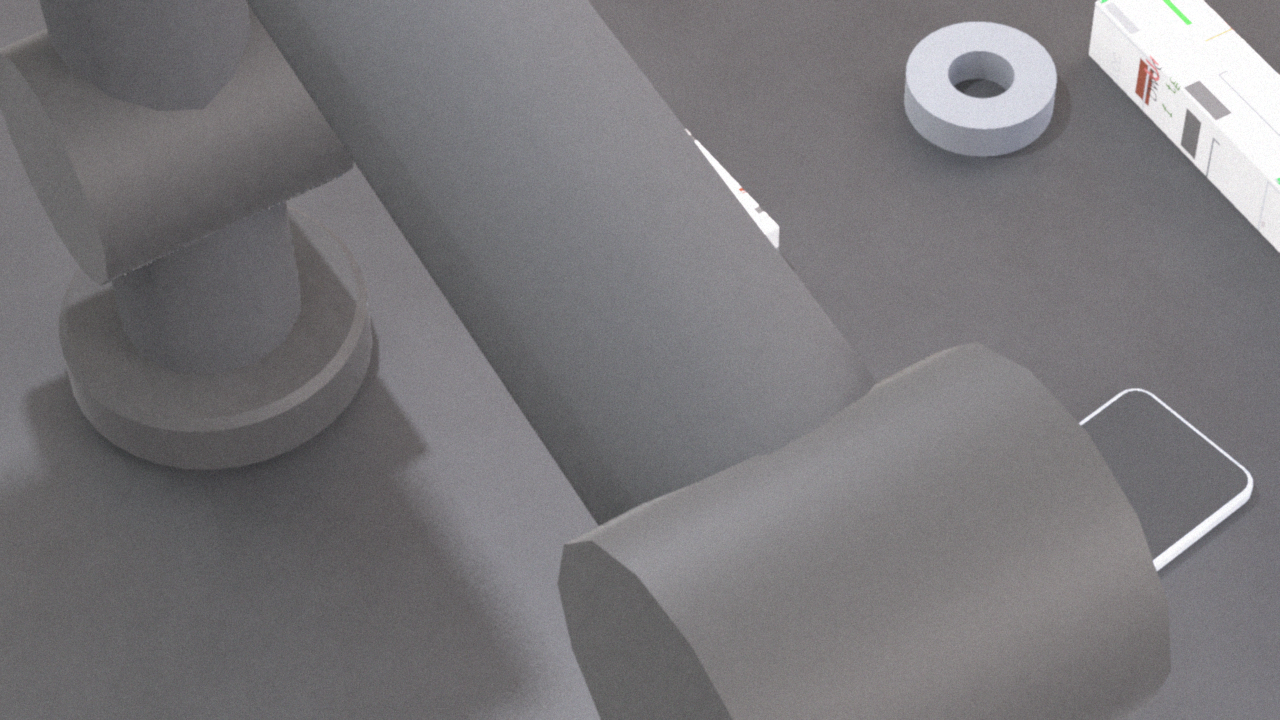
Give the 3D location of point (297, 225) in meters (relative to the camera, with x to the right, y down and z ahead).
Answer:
(-0.156, -0.061, 1.362)

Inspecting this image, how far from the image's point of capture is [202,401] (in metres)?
1.298

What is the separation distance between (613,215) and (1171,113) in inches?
27.64

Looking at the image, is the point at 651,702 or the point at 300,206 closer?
the point at 651,702

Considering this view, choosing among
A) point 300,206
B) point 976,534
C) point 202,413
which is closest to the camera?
point 976,534

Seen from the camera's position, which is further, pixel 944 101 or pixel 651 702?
pixel 944 101

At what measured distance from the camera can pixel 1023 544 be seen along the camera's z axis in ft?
2.321

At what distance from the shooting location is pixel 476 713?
1.236 metres

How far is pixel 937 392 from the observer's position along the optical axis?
0.735 m

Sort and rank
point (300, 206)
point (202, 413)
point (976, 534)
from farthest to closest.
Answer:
point (300, 206) → point (202, 413) → point (976, 534)

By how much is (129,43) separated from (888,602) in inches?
21.99

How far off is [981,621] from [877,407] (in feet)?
0.210

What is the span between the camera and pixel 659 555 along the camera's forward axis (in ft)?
2.302

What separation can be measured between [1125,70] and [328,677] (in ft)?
1.618

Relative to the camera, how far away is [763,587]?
693 millimetres

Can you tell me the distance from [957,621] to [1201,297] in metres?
0.700

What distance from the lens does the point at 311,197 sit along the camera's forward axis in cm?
142.0

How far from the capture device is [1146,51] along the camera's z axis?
1.418 m

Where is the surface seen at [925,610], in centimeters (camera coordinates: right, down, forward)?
(6.6, 5.8, 69.8)

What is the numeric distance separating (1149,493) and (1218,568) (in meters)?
0.044

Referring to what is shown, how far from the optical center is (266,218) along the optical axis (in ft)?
4.134

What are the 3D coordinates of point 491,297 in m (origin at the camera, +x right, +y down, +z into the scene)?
(-0.039, -0.016, 0.786)
